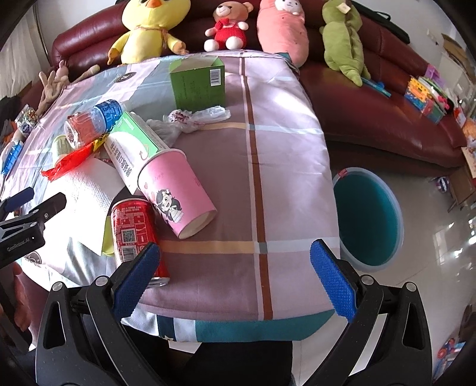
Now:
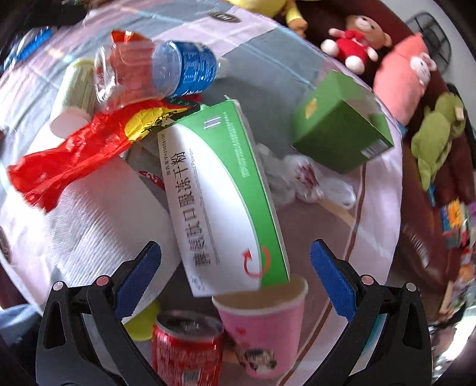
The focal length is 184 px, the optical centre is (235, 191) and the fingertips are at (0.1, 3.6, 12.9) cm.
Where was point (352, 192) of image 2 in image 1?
[222, 108]
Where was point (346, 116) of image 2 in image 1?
[183, 76]
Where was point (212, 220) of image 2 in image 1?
[127, 153]
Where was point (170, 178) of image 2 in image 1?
[111, 154]
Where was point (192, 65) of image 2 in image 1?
[107, 112]
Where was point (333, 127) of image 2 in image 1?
[182, 86]
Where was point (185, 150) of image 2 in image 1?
[114, 140]
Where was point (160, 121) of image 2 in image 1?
[104, 141]
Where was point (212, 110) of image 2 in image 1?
[119, 120]
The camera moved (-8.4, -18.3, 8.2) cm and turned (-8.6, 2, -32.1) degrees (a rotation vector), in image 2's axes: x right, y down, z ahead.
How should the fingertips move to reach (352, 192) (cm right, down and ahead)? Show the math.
Match in image 1: (222, 108)
Lens distortion: too large to triangulate
Estimated depth ≈ 19.6 cm
Right of the camera ≈ 14.7 cm
Down from the camera ≈ 0.1 cm
From the fingertips = (right, down, depth) − fingertips = (14.7, 0.1, 19.6) − (0.1, 3.6, 12.9) = (14.6, -3.5, 6.7) cm
Would closing now pinch that exact spot? no
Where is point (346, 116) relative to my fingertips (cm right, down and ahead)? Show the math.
Match in image 1: (183, 76)
Lens distortion: too large to triangulate
Estimated depth ≈ 14.5 cm
Right of the camera ≈ 11.0 cm
Down from the camera ≈ -7.4 cm
From the fingertips = (right, down, depth) − fingertips = (11.0, -7.4, 14.5) − (0.1, 3.6, 12.9) = (10.9, -11.0, 1.6) cm
Would closing now pinch that exact spot? no
